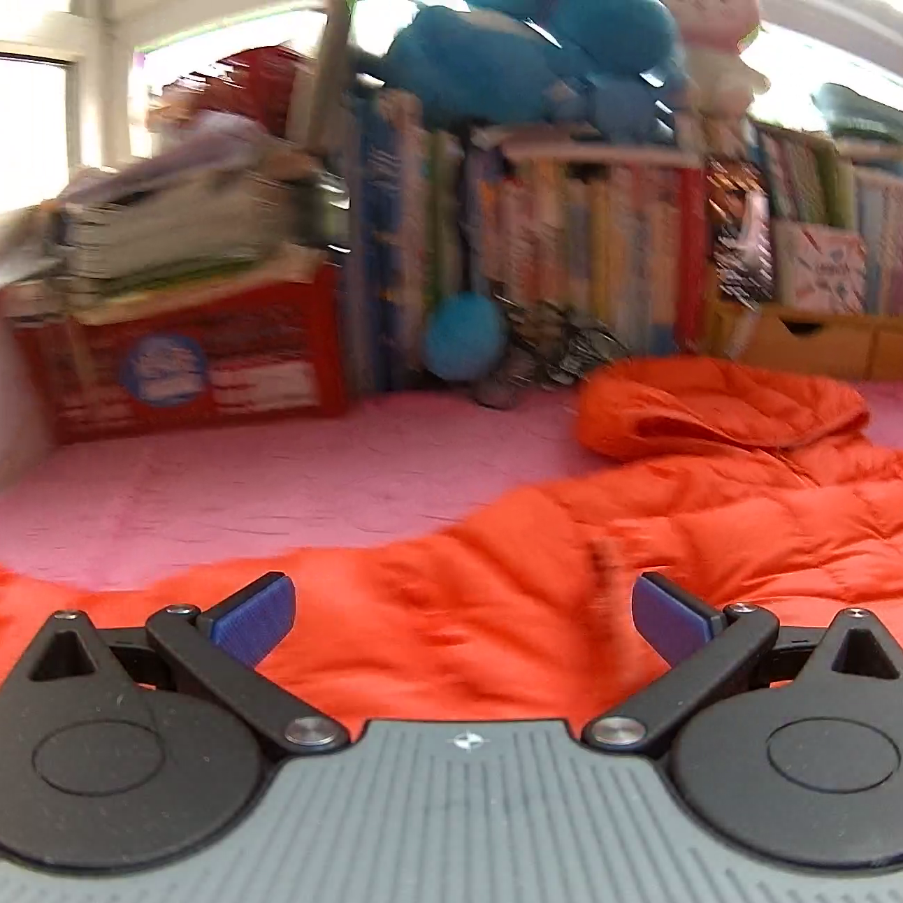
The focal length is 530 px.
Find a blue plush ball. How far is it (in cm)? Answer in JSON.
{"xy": [466, 333], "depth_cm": 44.5}
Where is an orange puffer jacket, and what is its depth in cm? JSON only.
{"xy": [749, 487], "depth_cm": 26.8}
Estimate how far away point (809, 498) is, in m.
0.236
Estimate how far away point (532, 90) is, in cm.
40.1
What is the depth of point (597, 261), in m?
0.494
